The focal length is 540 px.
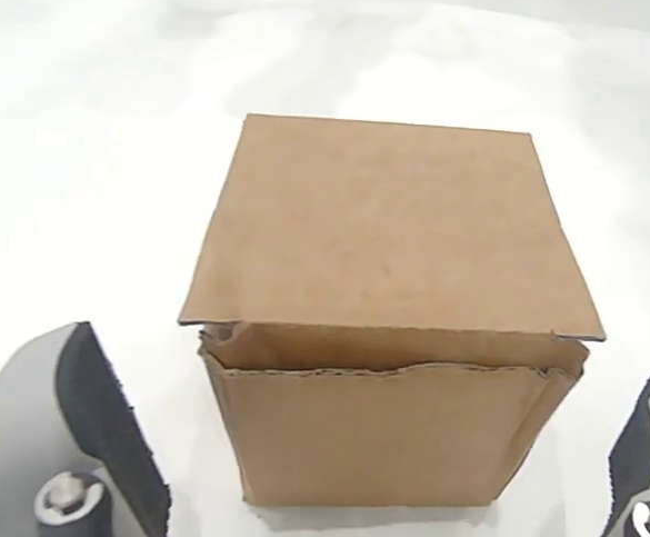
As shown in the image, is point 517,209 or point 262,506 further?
point 262,506

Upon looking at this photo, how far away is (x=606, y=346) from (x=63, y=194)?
25.0cm

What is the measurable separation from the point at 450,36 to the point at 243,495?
32.7 centimetres

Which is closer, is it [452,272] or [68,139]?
[452,272]

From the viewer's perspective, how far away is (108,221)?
250 millimetres

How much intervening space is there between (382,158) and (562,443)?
0.383 ft

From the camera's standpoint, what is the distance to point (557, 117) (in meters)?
0.310

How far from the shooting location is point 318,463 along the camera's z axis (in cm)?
13.4

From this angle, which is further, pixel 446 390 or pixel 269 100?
pixel 269 100

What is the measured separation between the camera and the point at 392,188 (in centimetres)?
12.6

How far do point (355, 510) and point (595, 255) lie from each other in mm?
160

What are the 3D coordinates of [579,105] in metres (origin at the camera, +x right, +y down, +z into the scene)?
(0.152, -0.098, 0.319)

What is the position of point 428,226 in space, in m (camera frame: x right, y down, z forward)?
(0.023, -0.009, 0.117)

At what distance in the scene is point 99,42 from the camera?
357 mm

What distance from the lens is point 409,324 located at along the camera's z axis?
9.7 centimetres

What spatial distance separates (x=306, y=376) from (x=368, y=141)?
0.215 ft

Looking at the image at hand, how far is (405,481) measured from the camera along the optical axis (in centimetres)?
14.2

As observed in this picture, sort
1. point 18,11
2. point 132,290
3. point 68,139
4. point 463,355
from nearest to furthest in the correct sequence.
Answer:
point 463,355
point 132,290
point 68,139
point 18,11

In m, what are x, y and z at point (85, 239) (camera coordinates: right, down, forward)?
(-0.104, -0.012, 0.243)

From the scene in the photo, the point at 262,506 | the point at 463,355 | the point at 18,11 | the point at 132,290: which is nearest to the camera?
the point at 463,355

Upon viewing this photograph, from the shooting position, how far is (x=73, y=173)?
272mm

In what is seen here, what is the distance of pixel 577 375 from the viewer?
0.342ft

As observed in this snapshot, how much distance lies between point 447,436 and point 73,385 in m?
0.081
